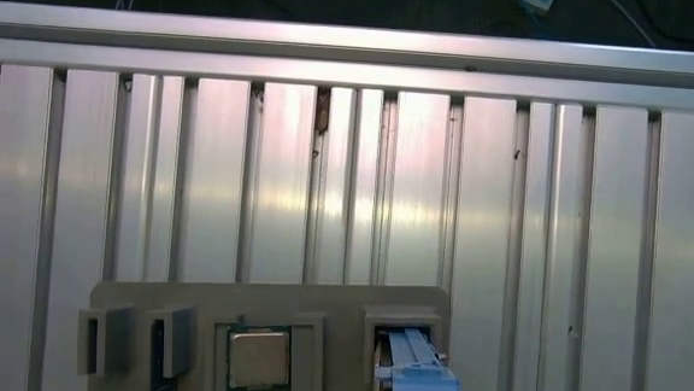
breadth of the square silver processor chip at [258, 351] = 1.3 in
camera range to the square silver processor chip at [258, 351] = 10.4 in
